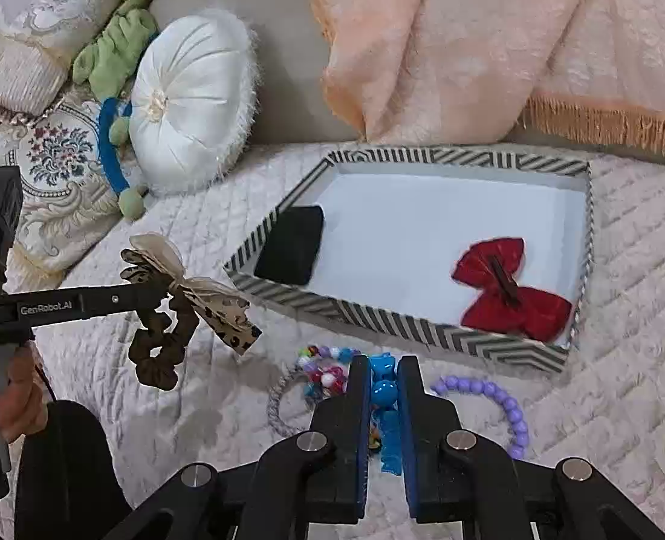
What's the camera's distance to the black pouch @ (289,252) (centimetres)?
36.8
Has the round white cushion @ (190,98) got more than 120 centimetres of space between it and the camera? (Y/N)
N.
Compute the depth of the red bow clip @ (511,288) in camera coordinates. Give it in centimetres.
25.3
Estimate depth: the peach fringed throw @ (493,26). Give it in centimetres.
33.9
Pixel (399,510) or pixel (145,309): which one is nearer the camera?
pixel (399,510)
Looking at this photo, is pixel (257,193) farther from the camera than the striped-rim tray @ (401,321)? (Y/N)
Y.
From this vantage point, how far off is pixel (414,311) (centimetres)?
29.6
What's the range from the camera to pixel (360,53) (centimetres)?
45.1
